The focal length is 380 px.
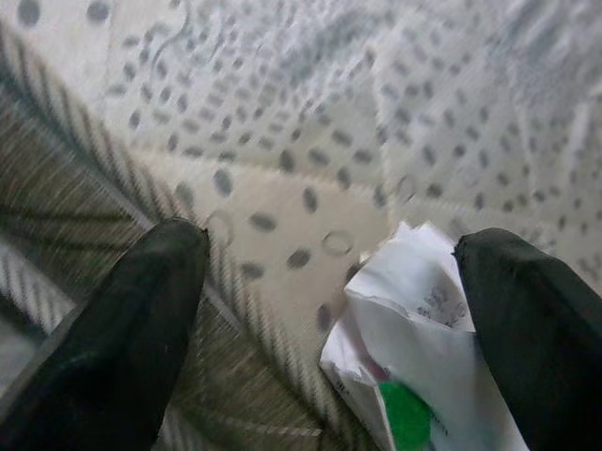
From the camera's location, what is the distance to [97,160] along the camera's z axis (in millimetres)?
102

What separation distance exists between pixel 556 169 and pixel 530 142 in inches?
0.92

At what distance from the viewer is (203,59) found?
0.125 metres

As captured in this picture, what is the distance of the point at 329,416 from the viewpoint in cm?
10.9

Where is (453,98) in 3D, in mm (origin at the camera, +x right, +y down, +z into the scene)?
(75, -62, 185)

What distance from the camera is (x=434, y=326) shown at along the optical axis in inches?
3.70

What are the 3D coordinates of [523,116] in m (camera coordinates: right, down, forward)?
(0.125, -0.061, 0.212)

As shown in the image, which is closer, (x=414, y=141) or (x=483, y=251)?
(x=483, y=251)

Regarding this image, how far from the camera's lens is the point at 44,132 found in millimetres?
100

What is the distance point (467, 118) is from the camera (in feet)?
0.608

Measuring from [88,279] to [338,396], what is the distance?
0.080m

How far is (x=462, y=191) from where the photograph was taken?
0.554 feet

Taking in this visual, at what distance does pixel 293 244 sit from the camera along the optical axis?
4.74 inches

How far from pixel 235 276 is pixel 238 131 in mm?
48

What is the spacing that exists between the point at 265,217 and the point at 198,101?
4.2 cm

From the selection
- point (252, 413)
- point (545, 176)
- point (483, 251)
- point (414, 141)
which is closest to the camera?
point (483, 251)

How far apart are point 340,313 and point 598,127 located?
0.251 metres

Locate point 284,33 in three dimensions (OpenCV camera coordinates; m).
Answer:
(-0.006, -0.073, 0.144)

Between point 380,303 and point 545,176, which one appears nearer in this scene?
point 380,303

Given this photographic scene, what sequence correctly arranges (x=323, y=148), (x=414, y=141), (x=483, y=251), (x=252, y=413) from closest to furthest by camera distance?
(x=483, y=251), (x=252, y=413), (x=323, y=148), (x=414, y=141)

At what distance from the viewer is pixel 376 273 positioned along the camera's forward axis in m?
0.115

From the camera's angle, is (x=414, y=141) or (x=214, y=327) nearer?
(x=214, y=327)

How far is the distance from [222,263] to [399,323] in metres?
0.051
